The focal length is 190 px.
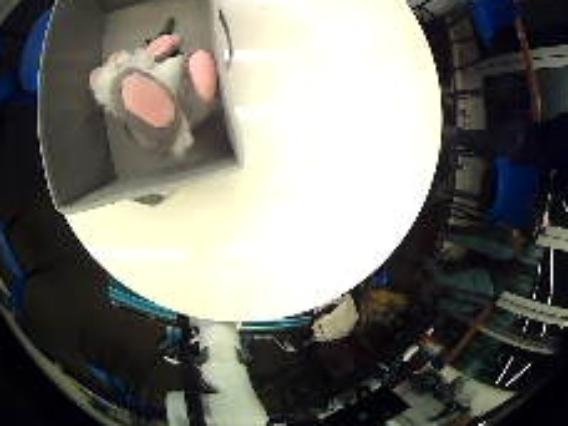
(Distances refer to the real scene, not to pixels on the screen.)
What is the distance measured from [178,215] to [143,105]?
0.239 meters

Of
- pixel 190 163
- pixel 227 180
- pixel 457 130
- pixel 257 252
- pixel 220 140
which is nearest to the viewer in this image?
pixel 190 163

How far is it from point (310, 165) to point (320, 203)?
8.3 centimetres

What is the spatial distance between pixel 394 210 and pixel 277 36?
511 mm

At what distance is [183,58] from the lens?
0.135 metres

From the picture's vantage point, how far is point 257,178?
33.1 centimetres

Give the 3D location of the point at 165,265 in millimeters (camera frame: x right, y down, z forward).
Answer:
(-227, 117, 344)

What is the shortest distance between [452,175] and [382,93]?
2.145 m

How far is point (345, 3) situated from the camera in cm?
22.4

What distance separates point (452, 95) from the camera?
1302mm

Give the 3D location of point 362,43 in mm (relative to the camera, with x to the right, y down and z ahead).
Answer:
(178, -364, 276)

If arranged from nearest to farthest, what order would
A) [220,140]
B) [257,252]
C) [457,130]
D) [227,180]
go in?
[220,140]
[227,180]
[257,252]
[457,130]

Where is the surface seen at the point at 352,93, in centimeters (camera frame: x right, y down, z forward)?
(14.5, -24.1, 31.7)

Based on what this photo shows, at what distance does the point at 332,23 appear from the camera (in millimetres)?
243

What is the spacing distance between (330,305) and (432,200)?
5.142 ft

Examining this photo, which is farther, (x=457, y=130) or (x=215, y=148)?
(x=457, y=130)

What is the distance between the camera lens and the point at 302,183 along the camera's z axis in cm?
35.9

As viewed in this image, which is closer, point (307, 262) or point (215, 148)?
point (215, 148)

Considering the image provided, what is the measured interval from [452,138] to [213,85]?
69.51 inches

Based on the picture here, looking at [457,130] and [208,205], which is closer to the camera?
[208,205]

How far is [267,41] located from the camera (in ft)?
0.771

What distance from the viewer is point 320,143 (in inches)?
13.31

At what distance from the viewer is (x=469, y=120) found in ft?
4.817
